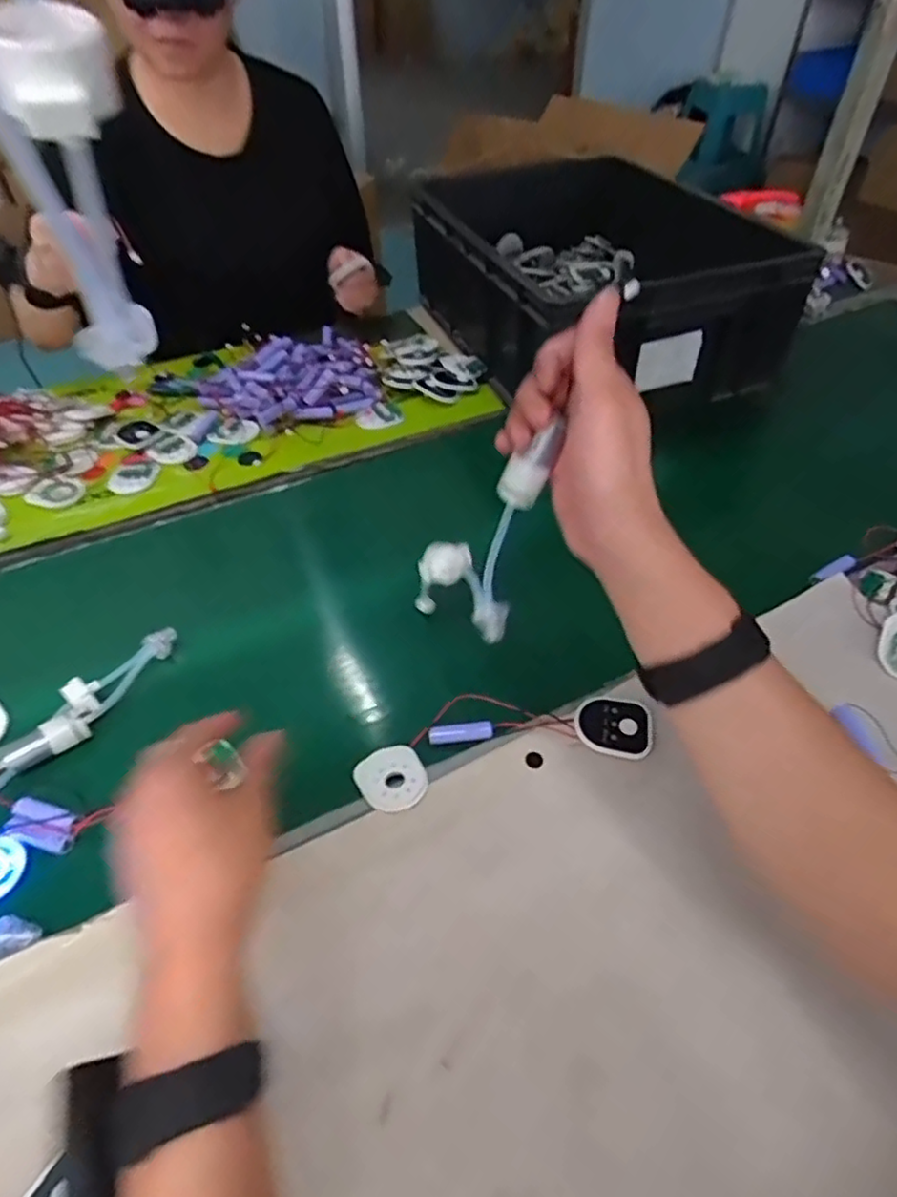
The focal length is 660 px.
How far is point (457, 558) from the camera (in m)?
0.42
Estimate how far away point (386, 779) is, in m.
0.48
